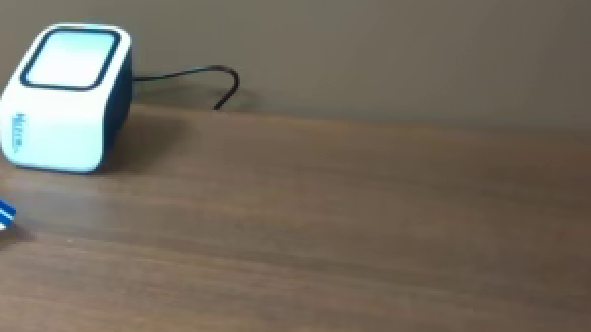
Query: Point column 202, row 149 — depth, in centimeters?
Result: 55.7 cm
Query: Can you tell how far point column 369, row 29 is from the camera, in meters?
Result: 0.597 m
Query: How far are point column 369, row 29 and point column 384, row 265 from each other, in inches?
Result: 9.6 in
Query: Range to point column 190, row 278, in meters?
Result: 0.406 m
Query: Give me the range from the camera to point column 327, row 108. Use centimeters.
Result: 63.6 cm
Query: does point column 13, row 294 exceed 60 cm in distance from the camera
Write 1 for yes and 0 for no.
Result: 0
